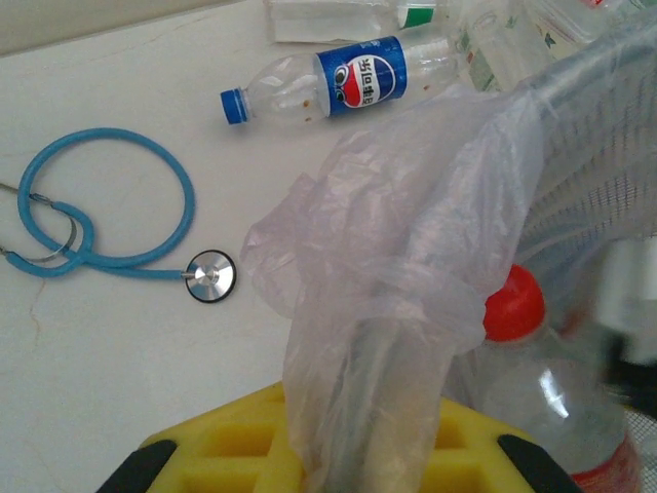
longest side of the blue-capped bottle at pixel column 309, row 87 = 22.8cm.
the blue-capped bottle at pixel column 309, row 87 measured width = 5.4cm.
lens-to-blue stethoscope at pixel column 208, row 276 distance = 34.9cm.
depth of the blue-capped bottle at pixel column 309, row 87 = 35.8cm.
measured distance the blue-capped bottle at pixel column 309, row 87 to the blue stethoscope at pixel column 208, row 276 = 18.9cm.
